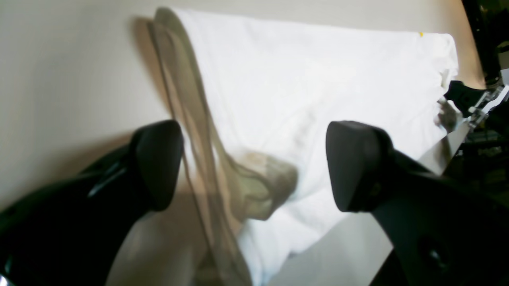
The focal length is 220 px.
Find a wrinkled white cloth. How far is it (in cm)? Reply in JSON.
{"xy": [288, 76], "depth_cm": 18.2}
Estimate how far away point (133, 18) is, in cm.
11.7
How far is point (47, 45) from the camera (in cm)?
9.6
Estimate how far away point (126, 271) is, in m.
0.108
